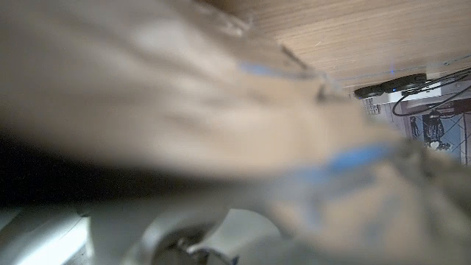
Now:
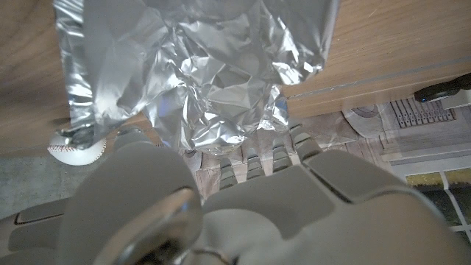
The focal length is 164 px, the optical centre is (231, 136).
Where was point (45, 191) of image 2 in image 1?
out of view
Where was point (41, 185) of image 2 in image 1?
out of view
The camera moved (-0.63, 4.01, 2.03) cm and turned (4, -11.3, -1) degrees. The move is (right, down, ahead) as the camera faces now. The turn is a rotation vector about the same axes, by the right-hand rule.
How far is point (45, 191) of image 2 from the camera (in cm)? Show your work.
Match in image 1: out of view, so can't triangulate
Depth by eye: about 61.0 cm
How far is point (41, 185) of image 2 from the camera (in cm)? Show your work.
Match in image 1: out of view, so can't triangulate
Depth by eye: about 60.6 cm
